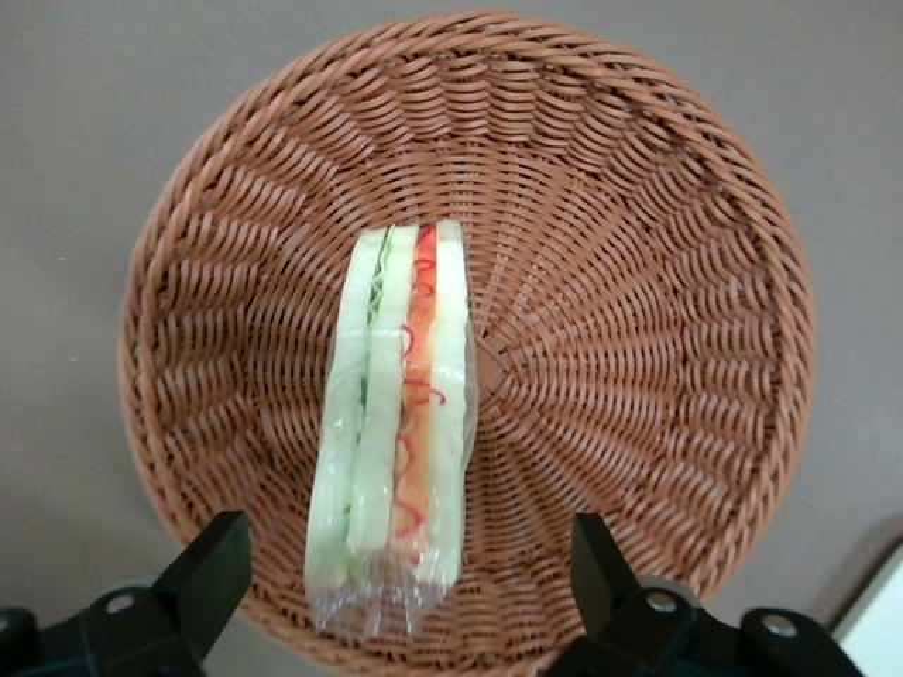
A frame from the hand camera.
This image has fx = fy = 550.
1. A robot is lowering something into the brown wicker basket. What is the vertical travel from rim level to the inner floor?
~4 centimeters
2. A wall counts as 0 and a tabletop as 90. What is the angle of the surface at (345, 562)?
~72°
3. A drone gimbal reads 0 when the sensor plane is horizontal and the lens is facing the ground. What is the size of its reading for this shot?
~8°
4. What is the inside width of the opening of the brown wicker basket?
~27 centimeters
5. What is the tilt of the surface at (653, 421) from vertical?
~78°
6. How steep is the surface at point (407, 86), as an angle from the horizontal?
~54°
